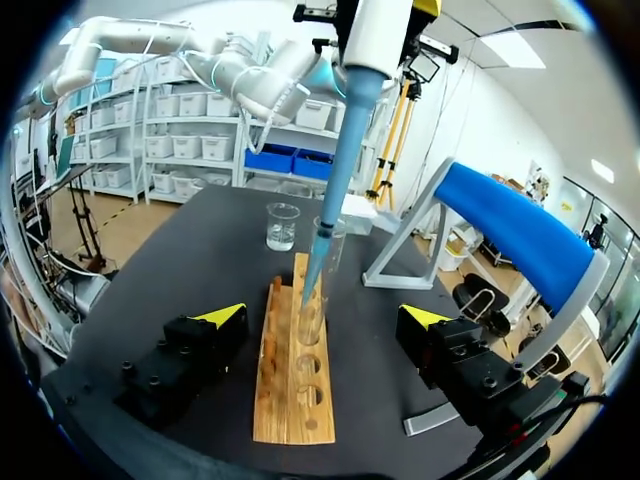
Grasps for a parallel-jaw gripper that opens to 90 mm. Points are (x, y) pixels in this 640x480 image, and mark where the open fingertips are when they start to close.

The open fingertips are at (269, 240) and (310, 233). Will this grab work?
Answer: No

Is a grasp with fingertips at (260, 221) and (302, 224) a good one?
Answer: Yes

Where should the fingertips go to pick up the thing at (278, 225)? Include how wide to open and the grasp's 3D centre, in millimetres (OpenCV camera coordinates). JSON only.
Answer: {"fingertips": [[260, 220], [301, 226]], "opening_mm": 86, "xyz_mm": [-88, -21, 424]}

